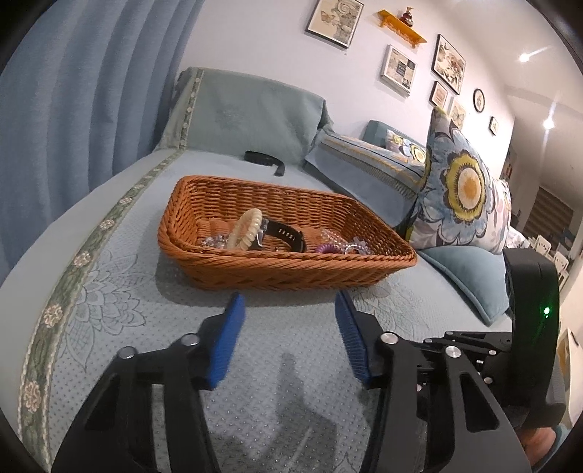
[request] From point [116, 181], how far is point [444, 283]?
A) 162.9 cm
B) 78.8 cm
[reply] B
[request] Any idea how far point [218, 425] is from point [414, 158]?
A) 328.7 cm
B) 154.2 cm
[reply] B
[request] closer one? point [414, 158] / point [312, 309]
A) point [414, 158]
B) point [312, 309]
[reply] B
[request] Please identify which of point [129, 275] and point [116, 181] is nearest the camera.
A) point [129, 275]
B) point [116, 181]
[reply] A
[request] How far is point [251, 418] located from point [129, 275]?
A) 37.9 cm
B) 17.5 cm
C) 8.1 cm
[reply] B
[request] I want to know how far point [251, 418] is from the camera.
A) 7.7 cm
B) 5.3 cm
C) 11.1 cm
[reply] C
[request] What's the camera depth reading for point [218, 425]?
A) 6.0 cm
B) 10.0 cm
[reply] B
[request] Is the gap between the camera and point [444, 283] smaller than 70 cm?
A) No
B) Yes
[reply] B
